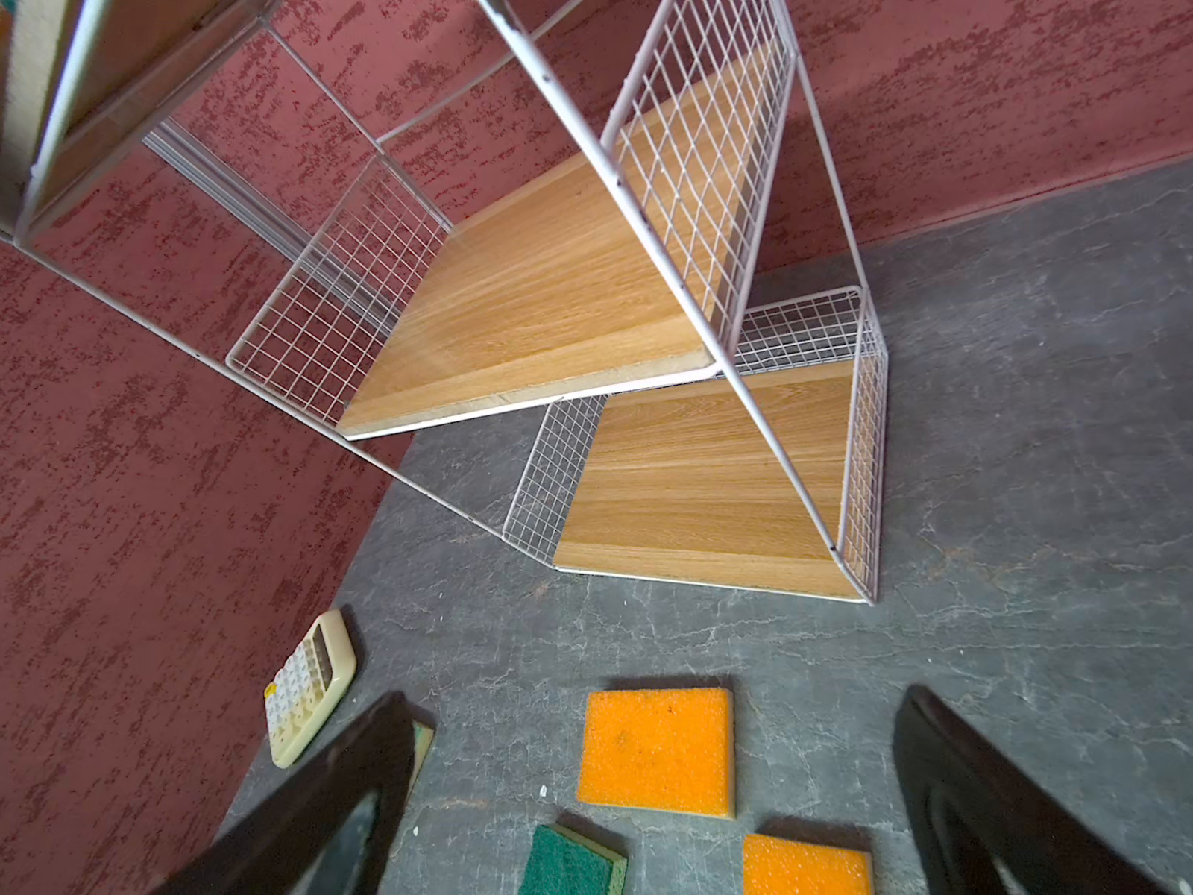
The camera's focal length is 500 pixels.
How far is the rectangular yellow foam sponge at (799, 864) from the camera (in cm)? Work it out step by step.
Physical size ≈ 6.9 cm
Edge pixels: (743, 864), (871, 864)
Size in the image = 871 − 743 = 128 px
Depth = focal length × physical size ÷ size in the image = 500 × 6.9 ÷ 128 = 27.0 cm
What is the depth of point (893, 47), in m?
0.38
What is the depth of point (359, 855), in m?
0.08
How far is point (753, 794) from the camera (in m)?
0.32
